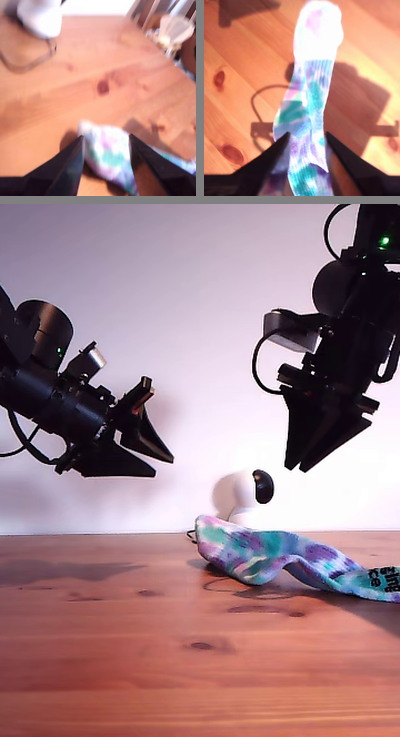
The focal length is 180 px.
distance from camera to the spot at pixel (95, 26) (m) = 0.488
true distance the spot at pixel (147, 152) to the stretched sock at (107, 157) (m) = 0.126
the spot at pixel (124, 186) distance to camera (m) = 0.242
estimated depth of the stretched sock at (107, 157) (m) = 0.218
the spot at pixel (74, 79) depth value (m) = 0.338
the spot at pixel (58, 174) observed depth (m) = 0.082
depth of the spot at pixel (87, 66) (m) = 0.375
viewer distance to the spot at pixel (147, 152) (m) = 0.100
